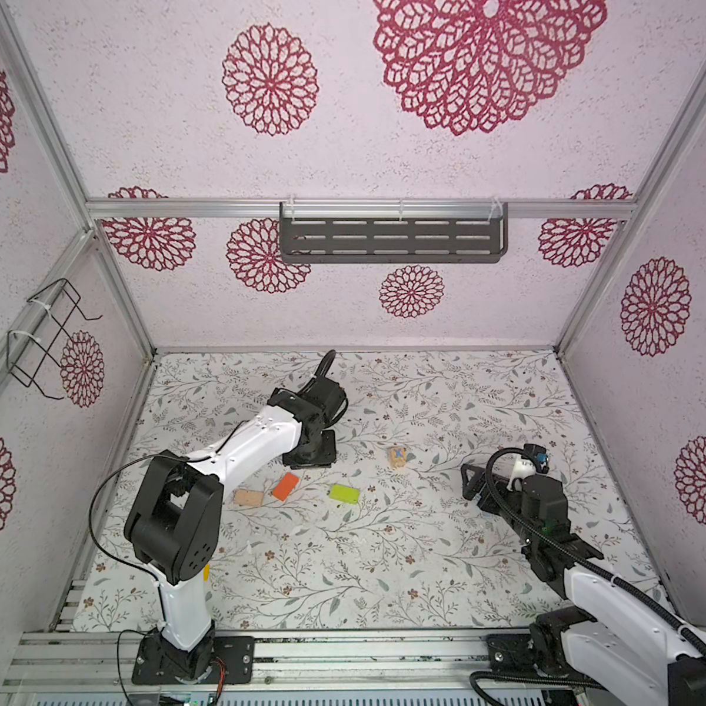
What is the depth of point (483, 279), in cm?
111.8
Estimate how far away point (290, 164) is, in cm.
89.1
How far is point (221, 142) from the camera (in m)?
0.859
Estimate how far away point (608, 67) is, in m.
0.771
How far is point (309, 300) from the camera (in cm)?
116.2
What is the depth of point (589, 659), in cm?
59.7
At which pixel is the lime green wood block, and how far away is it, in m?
(343, 493), 0.961 m
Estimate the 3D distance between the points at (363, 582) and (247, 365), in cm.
64.8
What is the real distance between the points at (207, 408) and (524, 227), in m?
0.876
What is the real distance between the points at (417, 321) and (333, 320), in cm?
23.6
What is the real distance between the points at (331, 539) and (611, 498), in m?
0.617
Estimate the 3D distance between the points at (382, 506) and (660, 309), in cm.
72.1
